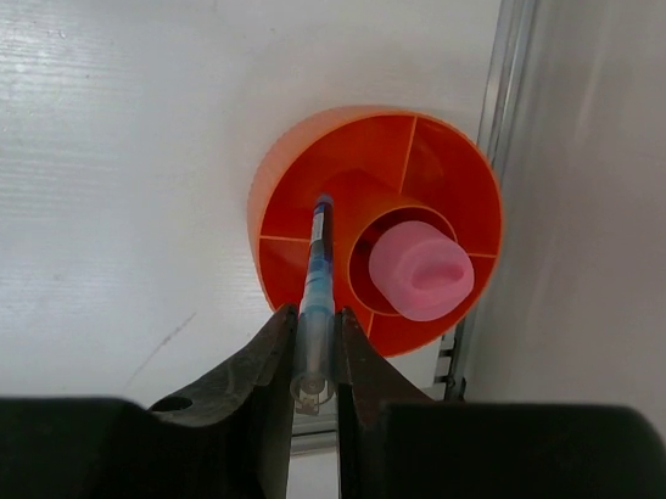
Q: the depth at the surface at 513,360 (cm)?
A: 41.5
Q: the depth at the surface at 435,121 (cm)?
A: 25.0
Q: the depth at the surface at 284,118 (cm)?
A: 32.4
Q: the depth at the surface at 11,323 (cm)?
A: 32.3
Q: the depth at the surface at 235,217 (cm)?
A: 33.9
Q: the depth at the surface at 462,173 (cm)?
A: 29.0
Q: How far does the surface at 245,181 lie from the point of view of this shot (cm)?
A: 33.2
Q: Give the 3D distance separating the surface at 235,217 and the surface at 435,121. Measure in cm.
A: 15.8
